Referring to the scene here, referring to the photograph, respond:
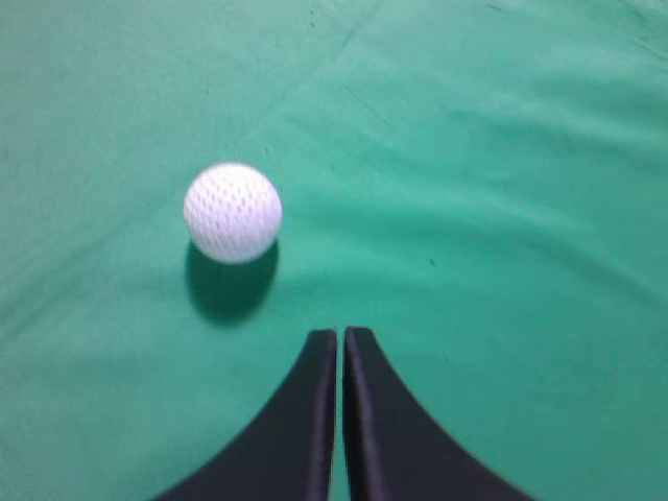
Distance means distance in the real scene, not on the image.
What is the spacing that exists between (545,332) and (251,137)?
6.29 inches

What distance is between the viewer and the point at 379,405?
0.084 metres

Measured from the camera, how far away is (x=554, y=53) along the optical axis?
25.1 cm

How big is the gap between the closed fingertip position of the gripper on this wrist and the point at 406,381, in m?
0.111

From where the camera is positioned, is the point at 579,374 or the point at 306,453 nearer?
the point at 306,453

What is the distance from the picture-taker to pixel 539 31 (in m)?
0.253

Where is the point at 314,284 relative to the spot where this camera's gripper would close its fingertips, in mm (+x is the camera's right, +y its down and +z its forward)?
(-11, -9, 109)

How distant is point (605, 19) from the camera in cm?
25.5

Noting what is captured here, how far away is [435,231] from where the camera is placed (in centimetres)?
23.5

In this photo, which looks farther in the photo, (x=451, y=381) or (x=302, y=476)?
(x=451, y=381)

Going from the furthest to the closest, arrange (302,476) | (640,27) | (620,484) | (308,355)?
(640,27) > (620,484) > (308,355) > (302,476)

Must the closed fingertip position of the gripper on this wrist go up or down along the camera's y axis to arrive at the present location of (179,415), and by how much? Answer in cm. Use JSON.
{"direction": "down", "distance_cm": 4.6}

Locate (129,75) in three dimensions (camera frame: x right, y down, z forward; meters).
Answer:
(-0.097, -0.075, 0.247)

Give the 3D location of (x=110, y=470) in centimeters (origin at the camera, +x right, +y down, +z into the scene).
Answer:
(-9.3, 9.9, 21.6)

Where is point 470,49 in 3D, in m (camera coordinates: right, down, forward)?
(0.066, -0.089, 0.251)

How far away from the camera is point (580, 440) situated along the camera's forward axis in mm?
220

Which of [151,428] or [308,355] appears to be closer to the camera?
[308,355]

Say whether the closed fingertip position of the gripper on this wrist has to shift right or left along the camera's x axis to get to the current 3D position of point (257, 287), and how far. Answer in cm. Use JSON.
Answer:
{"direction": "left", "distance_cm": 3.7}

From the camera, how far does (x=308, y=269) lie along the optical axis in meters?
0.231

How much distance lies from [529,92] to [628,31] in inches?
2.36

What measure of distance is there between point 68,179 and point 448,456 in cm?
22.3

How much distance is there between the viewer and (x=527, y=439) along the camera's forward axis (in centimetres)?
22.0

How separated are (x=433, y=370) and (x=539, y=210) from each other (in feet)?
0.287

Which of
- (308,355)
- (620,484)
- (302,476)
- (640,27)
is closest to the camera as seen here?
(302,476)

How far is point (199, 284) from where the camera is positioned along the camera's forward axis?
23.0 cm

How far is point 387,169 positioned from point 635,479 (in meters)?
0.169

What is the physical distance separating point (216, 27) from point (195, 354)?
15.5cm
